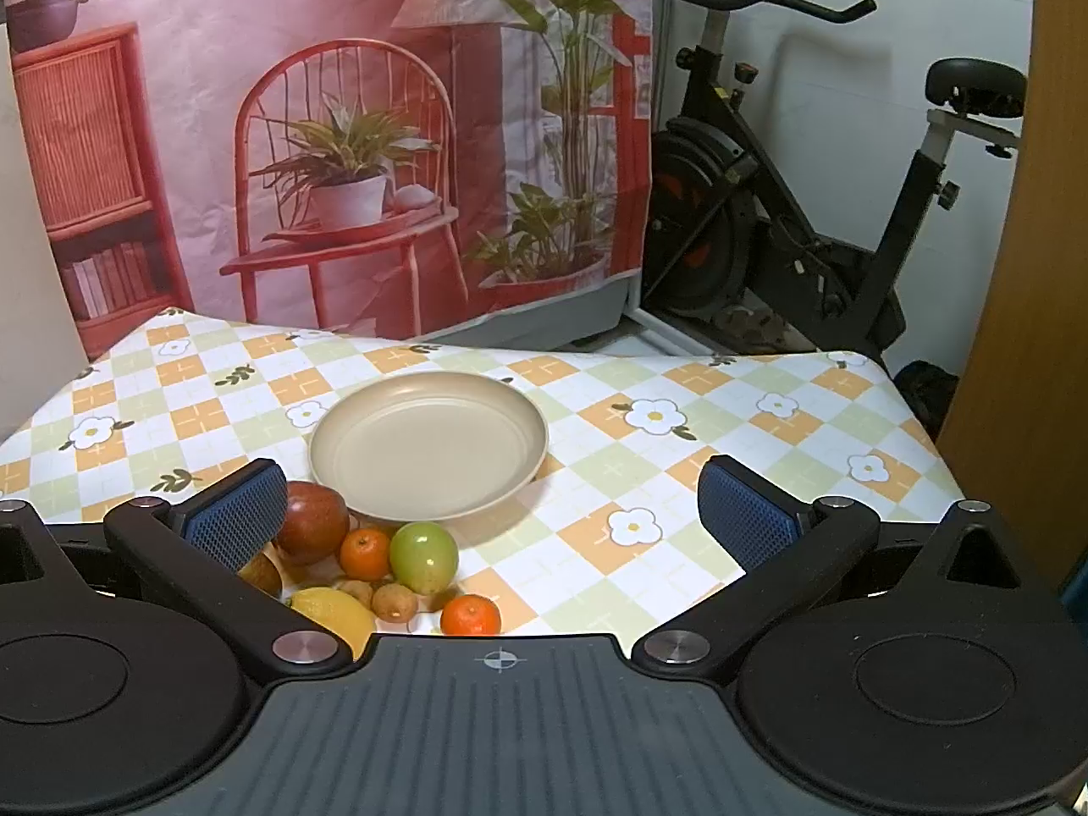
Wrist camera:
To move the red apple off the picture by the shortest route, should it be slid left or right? left
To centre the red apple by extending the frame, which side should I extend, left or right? left
